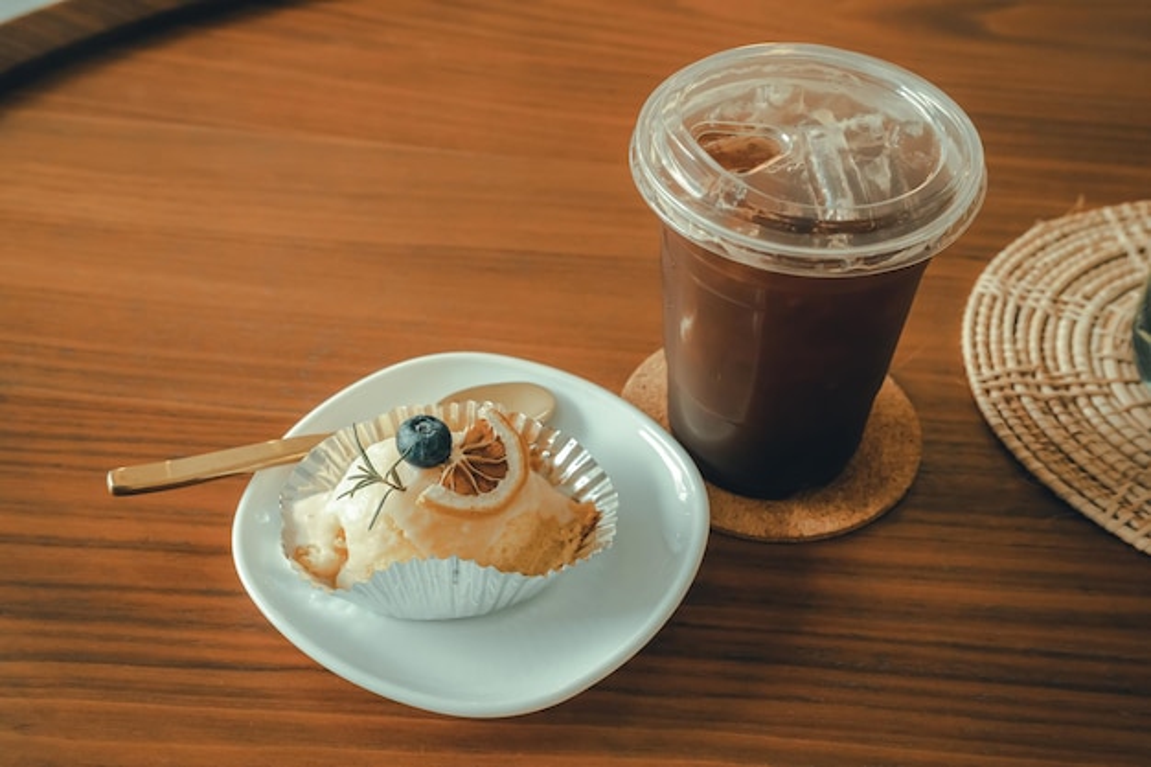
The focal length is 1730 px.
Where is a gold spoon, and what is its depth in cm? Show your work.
Location: (300, 444)
Edge pixels: (109, 488), (550, 392)
Apparent size = sqrt((550 - 109)**2 + (488 - 392)**2) = 451 px
Actual size ~ 14.0 cm
Depth = focal length * actual size / apparent size = 1730 * 14.0 / 451 = 53.7 cm
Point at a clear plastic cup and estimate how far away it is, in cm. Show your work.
Location: (793, 247)
Edge pixels: (749, 493), (830, 48)
Apparent size = sqrt((830 - 749)**2 + (493 - 48)**2) = 452 px
Actual size ~ 13.4 cm
Depth = focal length * actual size / apparent size = 1730 * 13.4 / 452 = 51.3 cm
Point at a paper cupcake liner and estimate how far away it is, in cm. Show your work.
Location: (453, 574)
Edge pixels: (284, 515), (615, 512)
Apparent size = sqrt((615 - 284)**2 + (515 - 512)**2) = 331 px
Actual size ~ 9.8 cm
Depth = focal length * actual size / apparent size = 1730 * 9.8 / 331 = 51.2 cm
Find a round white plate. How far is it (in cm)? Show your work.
Location: (519, 633)
Edge pixels: (258, 604), (706, 523)
Apparent size = sqrt((706 - 258)**2 + (604 - 523)**2) = 455 px
Actual size ~ 13.6 cm
Depth = focal length * actual size / apparent size = 1730 * 13.6 / 455 = 51.7 cm
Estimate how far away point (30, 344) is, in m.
0.60
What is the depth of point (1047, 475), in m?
0.56
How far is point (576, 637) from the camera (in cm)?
50.9
